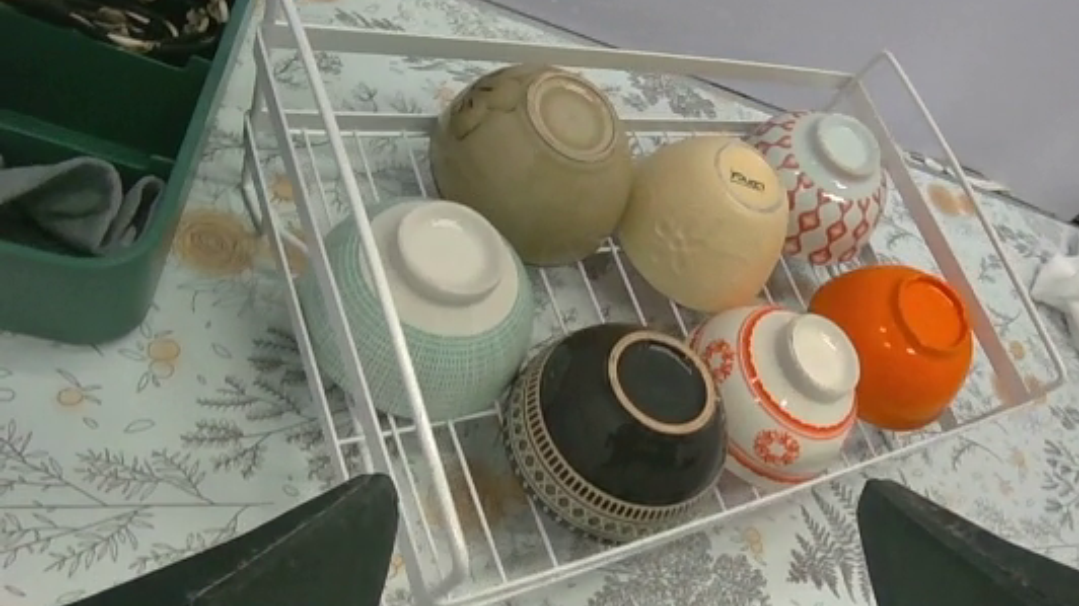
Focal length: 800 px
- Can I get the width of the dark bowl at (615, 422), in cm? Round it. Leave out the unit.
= 10
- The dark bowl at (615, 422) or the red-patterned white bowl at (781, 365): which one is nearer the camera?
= dark bowl
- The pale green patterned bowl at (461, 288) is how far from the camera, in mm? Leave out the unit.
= 336
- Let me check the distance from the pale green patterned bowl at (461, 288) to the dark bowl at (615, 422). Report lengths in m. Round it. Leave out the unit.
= 0.09
